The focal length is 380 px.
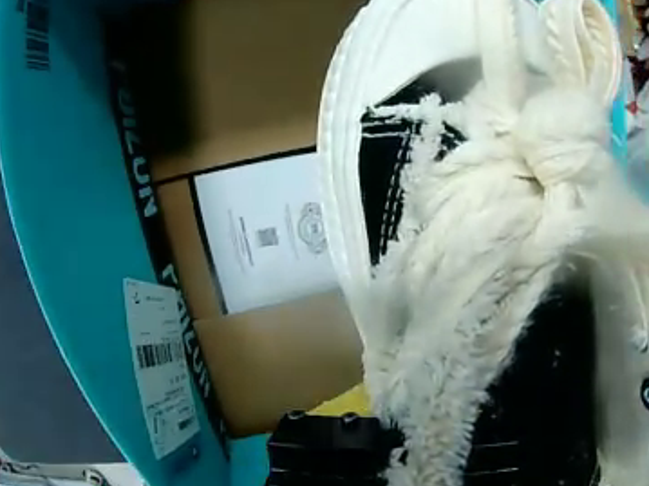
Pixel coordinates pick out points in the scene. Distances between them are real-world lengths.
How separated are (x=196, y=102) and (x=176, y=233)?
10.1 centimetres

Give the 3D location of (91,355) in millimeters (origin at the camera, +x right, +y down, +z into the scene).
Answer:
(-118, 54, 158)

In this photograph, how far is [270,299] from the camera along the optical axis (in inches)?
12.22

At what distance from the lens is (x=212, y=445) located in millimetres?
282

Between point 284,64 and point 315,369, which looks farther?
point 315,369

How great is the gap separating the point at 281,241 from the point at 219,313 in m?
0.082

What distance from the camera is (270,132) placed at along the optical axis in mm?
271

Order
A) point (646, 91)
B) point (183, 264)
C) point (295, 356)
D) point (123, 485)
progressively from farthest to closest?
point (646, 91) > point (123, 485) > point (295, 356) > point (183, 264)

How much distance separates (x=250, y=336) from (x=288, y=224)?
10.2 centimetres

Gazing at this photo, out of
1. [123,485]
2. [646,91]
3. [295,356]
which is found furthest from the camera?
[646,91]

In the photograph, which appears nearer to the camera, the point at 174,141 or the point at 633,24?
the point at 174,141

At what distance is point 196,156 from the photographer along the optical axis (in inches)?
10.62

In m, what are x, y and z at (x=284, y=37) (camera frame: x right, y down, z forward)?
(-0.034, -0.148, 0.249)

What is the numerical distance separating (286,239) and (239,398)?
15.9cm

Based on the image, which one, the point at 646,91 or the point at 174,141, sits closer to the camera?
the point at 174,141

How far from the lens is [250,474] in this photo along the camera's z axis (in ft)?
0.978

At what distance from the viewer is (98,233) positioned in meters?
0.188

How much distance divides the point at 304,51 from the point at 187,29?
0.302ft

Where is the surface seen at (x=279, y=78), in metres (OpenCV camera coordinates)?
(-0.036, -0.118, 0.259)

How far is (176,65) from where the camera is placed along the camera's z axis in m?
0.247

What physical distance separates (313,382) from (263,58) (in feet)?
0.898

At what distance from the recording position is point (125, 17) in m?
0.225

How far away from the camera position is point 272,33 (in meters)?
0.248
